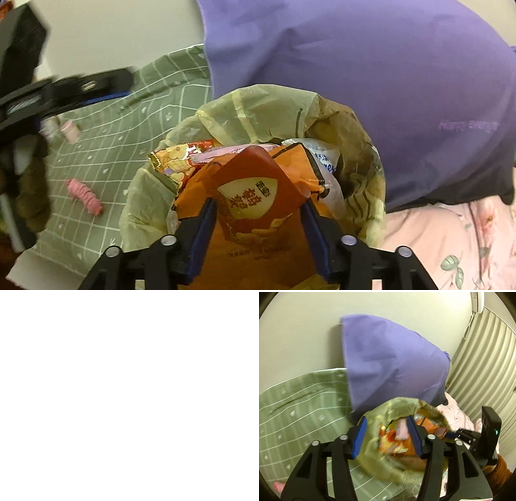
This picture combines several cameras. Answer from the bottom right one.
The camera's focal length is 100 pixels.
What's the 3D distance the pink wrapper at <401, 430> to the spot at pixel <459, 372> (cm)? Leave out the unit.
188.7
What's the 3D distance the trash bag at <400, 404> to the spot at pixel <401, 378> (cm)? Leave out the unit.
9.7
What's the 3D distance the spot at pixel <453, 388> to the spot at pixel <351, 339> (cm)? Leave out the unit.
198.4
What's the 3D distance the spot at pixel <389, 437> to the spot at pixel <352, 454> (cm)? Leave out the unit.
14.7
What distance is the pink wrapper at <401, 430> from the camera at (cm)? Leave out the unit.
21.4
